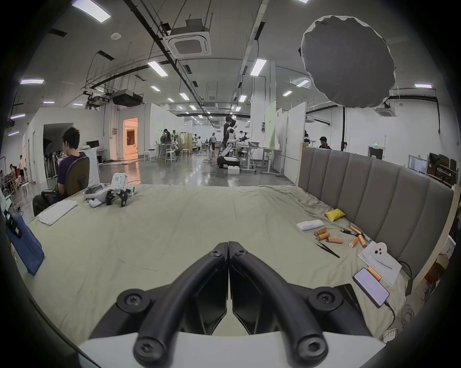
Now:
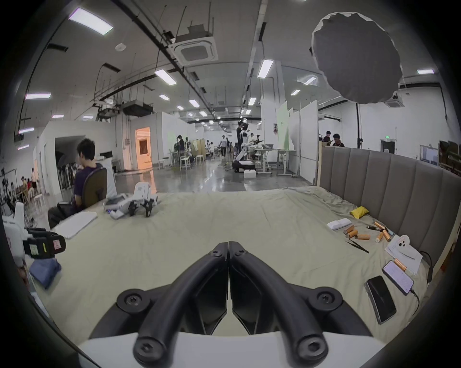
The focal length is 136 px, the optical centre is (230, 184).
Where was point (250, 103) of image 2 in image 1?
[240, 100]
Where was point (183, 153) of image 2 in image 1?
[169, 145]
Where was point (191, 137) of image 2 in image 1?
[178, 130]
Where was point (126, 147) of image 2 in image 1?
[113, 137]
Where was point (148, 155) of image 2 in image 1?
[135, 146]
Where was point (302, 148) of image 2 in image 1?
[288, 148]
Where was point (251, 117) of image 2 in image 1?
[241, 114]
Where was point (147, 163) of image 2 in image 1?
[133, 154]
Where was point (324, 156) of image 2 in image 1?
[303, 156]
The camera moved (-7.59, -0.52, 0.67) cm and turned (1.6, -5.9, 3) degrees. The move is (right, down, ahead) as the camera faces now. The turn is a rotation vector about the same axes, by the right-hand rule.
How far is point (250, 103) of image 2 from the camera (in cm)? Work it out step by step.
Match in image 1: (240, 100)
Lens distortion: too large to triangulate
Depth ≈ 638.4 cm
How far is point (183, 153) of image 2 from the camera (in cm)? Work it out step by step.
Match in image 1: (169, 145)
Lens distortion: too large to triangulate
Depth ≈ 600.7 cm
